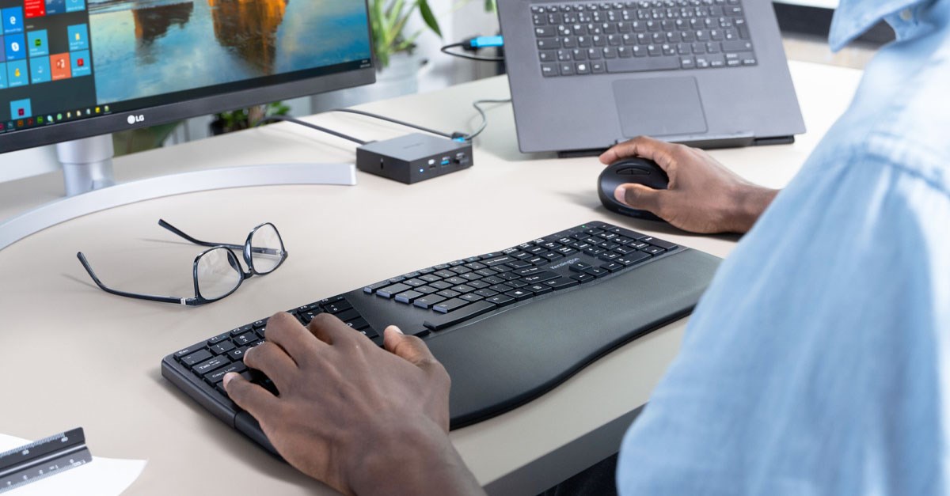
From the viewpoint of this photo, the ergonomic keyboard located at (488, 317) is 1.17m away.
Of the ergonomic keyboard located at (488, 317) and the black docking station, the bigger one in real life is the ergonomic keyboard.
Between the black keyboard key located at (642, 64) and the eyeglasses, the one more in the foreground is the eyeglasses.
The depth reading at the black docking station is 1.53m.
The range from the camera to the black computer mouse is 1.42m.
